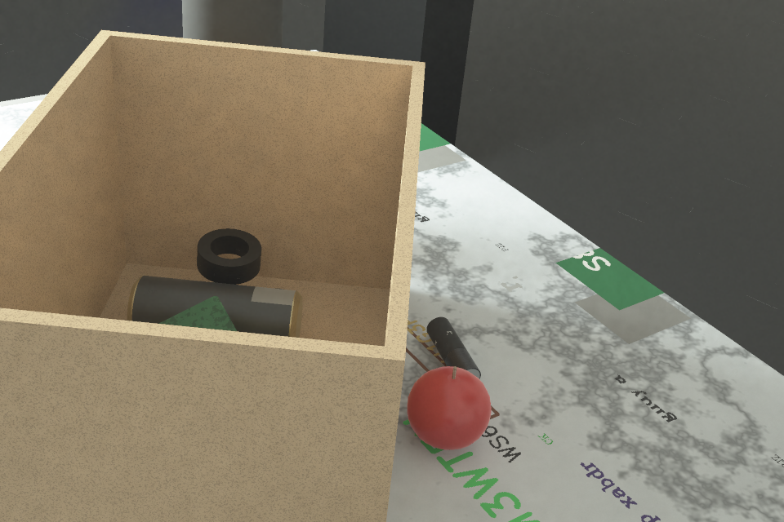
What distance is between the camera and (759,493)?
741mm

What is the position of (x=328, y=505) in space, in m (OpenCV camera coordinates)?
(-0.034, 0.132, 0.543)

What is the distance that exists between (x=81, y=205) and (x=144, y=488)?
0.295m

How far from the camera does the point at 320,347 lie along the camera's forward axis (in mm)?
488

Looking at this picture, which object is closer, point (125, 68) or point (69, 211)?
point (69, 211)

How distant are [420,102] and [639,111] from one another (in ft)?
7.655

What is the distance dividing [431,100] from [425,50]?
135mm

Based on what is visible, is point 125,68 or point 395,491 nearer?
point 395,491

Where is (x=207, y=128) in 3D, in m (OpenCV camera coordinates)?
(-0.154, -0.110, 0.835)

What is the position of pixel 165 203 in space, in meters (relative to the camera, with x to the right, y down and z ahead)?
(-0.198, -0.050, 0.877)

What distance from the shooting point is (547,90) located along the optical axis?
3.008 metres

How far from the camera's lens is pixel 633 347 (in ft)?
2.881

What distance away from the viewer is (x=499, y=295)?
36.48 inches

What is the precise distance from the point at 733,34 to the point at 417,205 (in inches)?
113.54

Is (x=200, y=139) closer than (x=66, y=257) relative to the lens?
No

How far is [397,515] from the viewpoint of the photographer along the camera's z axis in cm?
69.4

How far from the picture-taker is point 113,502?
1.806ft

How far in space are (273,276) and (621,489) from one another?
36.3cm

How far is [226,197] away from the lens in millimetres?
870

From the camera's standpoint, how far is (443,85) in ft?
7.761

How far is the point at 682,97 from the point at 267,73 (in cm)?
247.8
